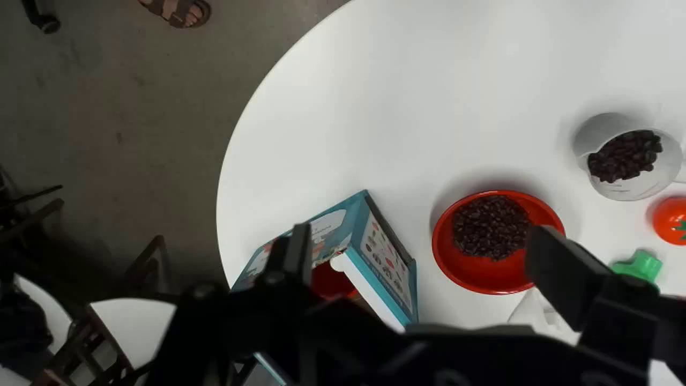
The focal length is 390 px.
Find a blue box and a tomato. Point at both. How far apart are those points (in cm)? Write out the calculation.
Blue box: pixel (386, 257), depth ≈ 51.8 cm
Tomato: pixel (671, 221), depth ≈ 47.4 cm
Offset in the image plane ≈ 34.2 cm
Depth offset = 51.8 - 47.4 = 4.4 cm
Straight-line distance = √(offset in the image plane² + depth offset²) = √(34.2² + 4.4²) = 34.5 cm
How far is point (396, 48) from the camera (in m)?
0.494
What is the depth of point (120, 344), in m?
1.587
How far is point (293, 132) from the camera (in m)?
0.571
